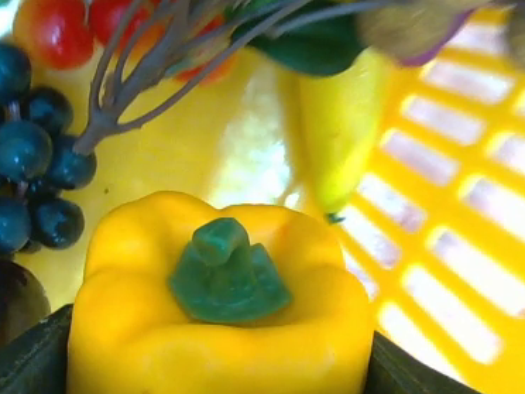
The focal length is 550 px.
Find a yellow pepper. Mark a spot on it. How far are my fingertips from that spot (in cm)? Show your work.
Where the fingertips would meet: at (216, 325), depth ≈ 14.9 cm
Yellow pepper: at (218, 365), depth ≈ 9.7 cm
Ahead = object depth − fingertip depth = 9.7 − 14.9 = -5.2 cm
Right of the fingertips ≈ 0.1 cm
Down from the fingertips ≈ 0.1 cm
Distance = √(ahead² + right² + down²) = √((-5.2)² + 0.1² + 0.1²) = 5.2 cm
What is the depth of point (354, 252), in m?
0.20
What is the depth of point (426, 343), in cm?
16.4
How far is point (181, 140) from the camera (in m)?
0.21
